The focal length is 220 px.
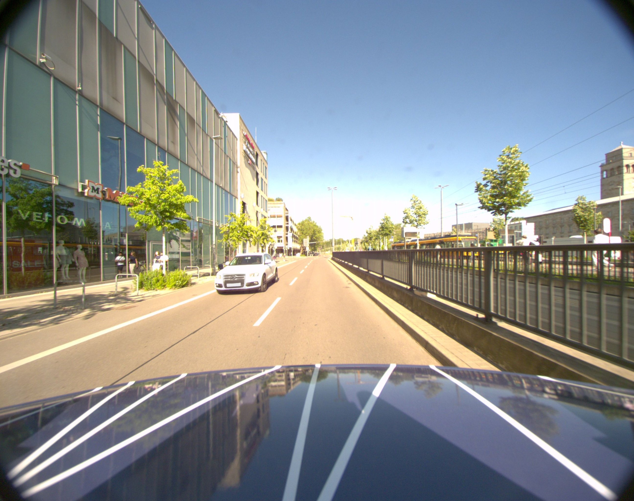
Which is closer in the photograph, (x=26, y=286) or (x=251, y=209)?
(x=26, y=286)

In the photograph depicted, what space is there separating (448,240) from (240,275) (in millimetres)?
29723

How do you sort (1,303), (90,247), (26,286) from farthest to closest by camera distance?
(90,247)
(26,286)
(1,303)

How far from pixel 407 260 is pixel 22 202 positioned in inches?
668

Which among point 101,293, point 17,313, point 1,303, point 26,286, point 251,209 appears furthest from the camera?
point 251,209

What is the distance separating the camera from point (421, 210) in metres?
21.3

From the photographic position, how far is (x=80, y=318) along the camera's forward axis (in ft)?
20.7

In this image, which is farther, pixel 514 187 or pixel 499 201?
pixel 499 201

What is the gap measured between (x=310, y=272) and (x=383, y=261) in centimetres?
1077

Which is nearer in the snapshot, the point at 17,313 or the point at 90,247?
the point at 17,313

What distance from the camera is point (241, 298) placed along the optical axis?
8.62 meters

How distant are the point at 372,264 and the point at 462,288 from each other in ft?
19.6

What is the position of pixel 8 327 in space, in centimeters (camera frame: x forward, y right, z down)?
(549, -764, 185)

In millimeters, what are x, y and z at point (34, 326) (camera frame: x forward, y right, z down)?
(5679, -7242, 1863)

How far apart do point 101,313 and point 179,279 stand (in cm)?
393

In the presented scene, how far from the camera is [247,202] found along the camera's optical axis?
33952mm

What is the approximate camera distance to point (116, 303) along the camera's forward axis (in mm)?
8088

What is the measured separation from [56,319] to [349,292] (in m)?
8.94

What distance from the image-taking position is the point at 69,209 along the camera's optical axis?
1274 cm

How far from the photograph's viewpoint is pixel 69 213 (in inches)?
508

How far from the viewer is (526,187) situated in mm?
10089

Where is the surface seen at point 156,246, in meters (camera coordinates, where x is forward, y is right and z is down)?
(15.37, -11.15, -0.47)

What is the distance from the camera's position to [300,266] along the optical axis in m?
26.1
